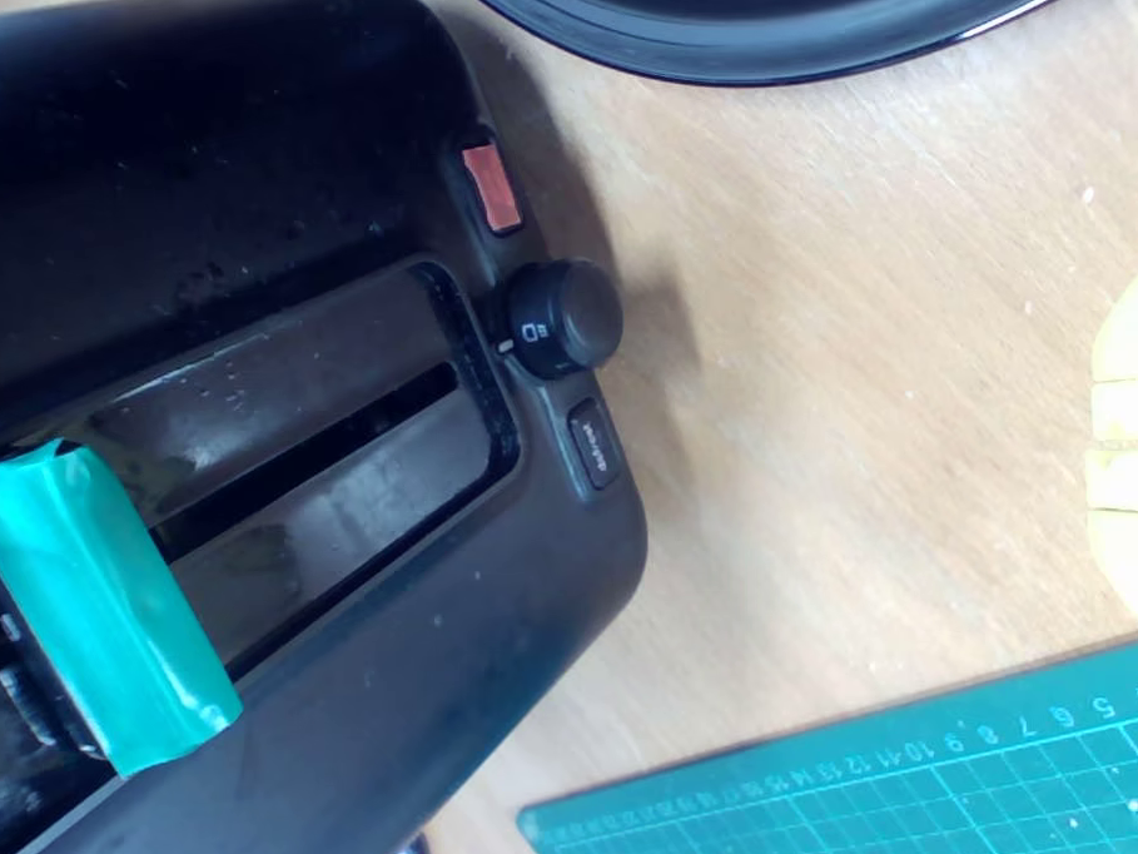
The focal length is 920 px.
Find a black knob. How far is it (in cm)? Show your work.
Pixel: (562, 292)
Endpoints: (553, 262), (578, 370)
Span in the image = √((578 - 553)² + (370 - 262)²) = 111 px
Real span ≈ 3.3 cm
Distance = focal length × real span / span in the image = 920 × 3.3 / 111 = 27.4 cm
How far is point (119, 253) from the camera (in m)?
0.190
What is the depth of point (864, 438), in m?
0.310
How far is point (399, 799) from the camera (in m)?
0.232
